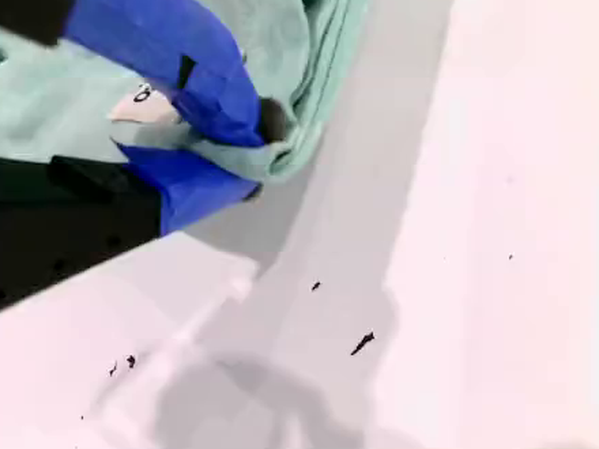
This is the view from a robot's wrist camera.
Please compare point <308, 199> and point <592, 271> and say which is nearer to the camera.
Point <592, 271>, by the look of it.
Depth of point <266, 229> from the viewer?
Somewhere near 15.0 centimeters.
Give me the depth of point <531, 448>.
Somewhere near 11.4 centimeters.
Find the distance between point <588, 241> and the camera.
Somewhere near 11.6 centimeters.
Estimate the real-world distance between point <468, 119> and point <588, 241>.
Straight line: 4.0 centimeters.
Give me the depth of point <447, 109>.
The depth is 13.6 centimeters.
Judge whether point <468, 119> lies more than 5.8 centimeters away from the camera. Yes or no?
Yes.
